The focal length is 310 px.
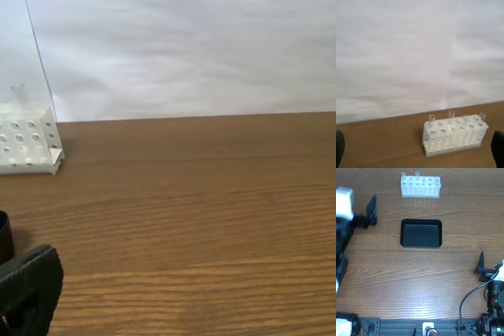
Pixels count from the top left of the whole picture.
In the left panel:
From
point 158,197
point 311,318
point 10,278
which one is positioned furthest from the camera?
point 158,197

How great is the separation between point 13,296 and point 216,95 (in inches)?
22.29

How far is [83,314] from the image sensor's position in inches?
10.84

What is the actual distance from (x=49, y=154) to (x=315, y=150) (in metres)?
0.41

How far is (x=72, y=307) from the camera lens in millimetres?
282

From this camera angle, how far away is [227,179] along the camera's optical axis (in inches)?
17.08

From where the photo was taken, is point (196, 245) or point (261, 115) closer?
point (196, 245)

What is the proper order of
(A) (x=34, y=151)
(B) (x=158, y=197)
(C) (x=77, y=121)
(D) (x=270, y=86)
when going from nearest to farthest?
(B) (x=158, y=197)
(A) (x=34, y=151)
(D) (x=270, y=86)
(C) (x=77, y=121)

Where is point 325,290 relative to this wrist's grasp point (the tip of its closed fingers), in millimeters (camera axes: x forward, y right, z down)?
(171, 134, 86)

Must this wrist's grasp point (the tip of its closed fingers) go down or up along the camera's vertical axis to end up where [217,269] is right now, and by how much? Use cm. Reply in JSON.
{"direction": "down", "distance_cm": 7.2}

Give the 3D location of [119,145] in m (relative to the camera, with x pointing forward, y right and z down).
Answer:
(0.541, -0.082, -0.039)

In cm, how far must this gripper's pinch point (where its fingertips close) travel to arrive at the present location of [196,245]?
24.2

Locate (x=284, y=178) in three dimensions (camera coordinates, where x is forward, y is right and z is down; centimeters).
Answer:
(42.4, 16.9, 1.5)

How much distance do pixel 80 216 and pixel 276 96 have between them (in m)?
0.44

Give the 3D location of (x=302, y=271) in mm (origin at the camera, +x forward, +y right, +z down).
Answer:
(289, 135, 104)

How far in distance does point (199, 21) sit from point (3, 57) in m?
0.34

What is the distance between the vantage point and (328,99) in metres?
0.60

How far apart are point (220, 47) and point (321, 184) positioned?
1.014 feet

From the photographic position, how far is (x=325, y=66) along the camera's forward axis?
566mm

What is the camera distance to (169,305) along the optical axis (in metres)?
0.27

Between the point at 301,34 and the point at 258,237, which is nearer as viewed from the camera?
the point at 258,237

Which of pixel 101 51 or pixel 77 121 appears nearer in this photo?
pixel 101 51

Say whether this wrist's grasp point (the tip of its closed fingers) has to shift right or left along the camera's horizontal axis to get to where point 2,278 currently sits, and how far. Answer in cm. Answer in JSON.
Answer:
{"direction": "left", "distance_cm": 5.5}

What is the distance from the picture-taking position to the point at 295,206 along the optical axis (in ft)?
1.22

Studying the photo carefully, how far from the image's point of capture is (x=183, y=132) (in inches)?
22.45

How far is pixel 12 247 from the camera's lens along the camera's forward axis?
34.1 centimetres

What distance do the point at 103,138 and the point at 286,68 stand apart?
37.2 cm
